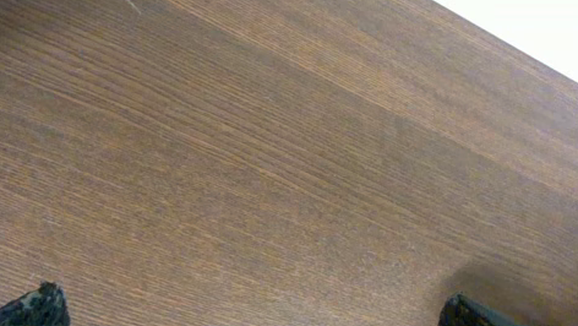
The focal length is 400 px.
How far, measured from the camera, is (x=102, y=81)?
10.74 inches

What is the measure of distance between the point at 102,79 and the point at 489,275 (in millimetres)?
353

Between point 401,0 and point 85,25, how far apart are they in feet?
0.964

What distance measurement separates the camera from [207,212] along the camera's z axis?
0.276 meters

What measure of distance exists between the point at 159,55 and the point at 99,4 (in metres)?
0.058

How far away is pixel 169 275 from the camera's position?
0.835 ft

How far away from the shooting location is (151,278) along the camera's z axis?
0.250 metres

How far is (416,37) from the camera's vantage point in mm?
400

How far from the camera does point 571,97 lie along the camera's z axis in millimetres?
464

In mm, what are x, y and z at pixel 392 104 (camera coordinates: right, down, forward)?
(92, -52, 365)

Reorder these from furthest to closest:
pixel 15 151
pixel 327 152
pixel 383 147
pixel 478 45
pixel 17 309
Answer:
pixel 478 45 > pixel 383 147 > pixel 327 152 > pixel 15 151 > pixel 17 309

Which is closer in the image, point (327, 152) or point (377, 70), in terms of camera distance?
point (327, 152)

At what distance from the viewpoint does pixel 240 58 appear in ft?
1.050

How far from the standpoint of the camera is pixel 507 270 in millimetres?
363

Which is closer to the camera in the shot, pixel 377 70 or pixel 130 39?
pixel 130 39

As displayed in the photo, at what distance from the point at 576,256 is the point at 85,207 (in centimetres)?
44.0

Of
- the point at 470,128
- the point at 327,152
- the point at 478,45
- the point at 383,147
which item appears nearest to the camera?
the point at 327,152

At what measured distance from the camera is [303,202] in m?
0.306

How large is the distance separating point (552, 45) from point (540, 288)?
257 millimetres

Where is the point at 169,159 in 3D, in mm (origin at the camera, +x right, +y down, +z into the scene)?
(-84, -2, 276)

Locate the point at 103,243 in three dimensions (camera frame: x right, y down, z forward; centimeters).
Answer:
(-11.9, 5.1, 24.4)

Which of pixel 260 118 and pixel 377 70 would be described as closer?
pixel 260 118

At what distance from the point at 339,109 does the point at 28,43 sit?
238mm
